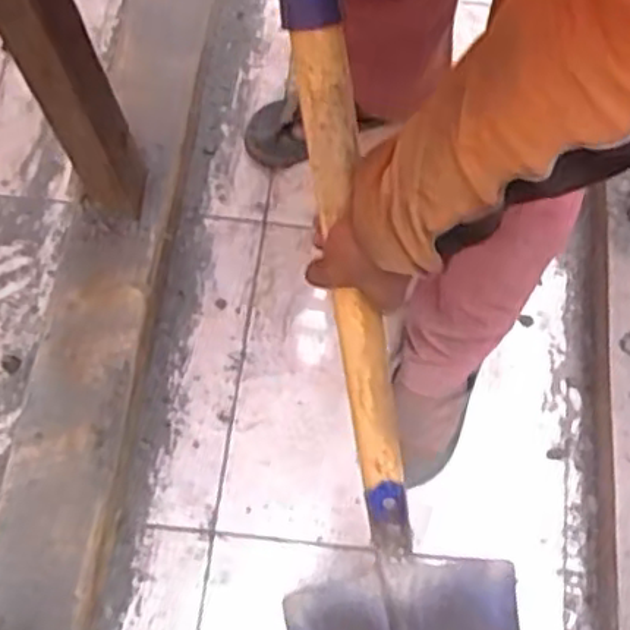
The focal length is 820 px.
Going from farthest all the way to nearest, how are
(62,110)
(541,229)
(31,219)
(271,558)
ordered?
(31,219), (271,558), (62,110), (541,229)

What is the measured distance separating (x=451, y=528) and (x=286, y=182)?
50.4cm

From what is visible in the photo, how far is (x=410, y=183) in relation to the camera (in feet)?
1.581

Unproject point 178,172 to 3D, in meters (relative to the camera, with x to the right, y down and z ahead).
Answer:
(-0.175, -0.186, 1.073)

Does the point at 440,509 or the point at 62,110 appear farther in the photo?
the point at 440,509

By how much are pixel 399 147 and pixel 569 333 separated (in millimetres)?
621

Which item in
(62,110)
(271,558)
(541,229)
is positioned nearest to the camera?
(541,229)

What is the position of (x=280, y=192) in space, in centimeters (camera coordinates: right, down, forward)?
(-4.4, -16.7, 112.1)

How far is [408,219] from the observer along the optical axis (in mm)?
501

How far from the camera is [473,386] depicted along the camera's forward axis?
3.320 feet

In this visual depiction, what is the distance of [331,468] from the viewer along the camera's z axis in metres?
0.985

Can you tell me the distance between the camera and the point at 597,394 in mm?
998

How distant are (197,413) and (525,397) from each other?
408mm

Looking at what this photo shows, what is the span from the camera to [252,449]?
998 mm

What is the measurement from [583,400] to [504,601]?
0.299 metres

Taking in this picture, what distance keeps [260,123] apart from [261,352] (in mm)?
324

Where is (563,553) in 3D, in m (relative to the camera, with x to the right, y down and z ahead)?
(0.291, 0.277, 0.942)

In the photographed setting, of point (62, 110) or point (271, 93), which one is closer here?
point (62, 110)

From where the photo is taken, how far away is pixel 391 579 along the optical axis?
2.543 ft

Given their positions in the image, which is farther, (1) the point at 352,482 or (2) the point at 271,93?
(2) the point at 271,93

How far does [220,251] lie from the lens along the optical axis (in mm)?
1096

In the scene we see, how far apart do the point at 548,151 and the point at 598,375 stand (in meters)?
0.650

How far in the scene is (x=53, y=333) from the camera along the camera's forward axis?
38.26 inches
